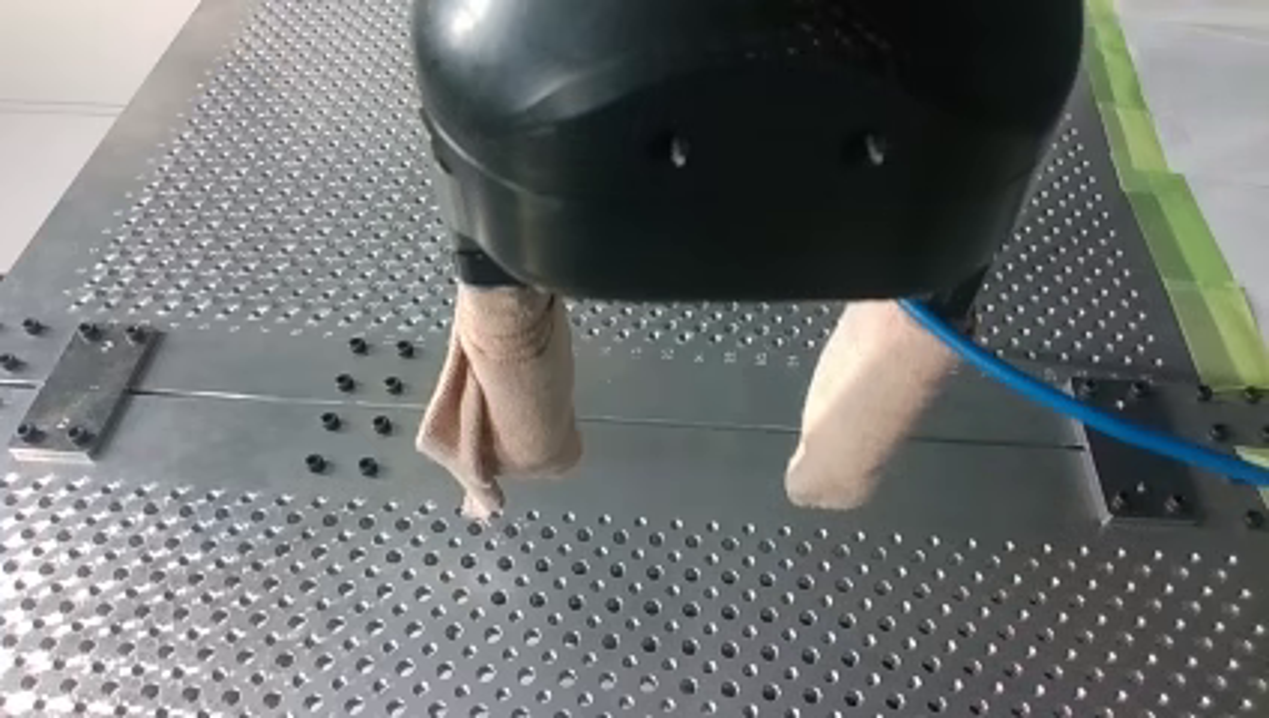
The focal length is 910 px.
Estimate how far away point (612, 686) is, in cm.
44.5
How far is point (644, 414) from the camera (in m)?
0.55
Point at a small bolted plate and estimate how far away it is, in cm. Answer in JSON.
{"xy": [64, 426], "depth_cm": 53.3}
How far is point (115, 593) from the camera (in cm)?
47.4
